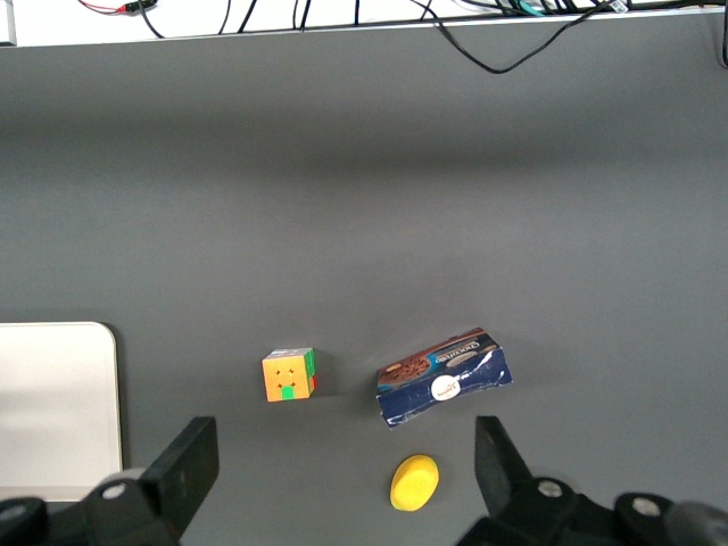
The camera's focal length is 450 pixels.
| the spot at [127, 327] distance from lens | 63.4 centimetres |
| camera-to-spot at [162, 240] distance | 62.4 centimetres |
| depth at the spot at [160, 92] | 61.2 centimetres |
| the spot at [160, 92] distance from the spot at [162, 240] | 19.9 centimetres |
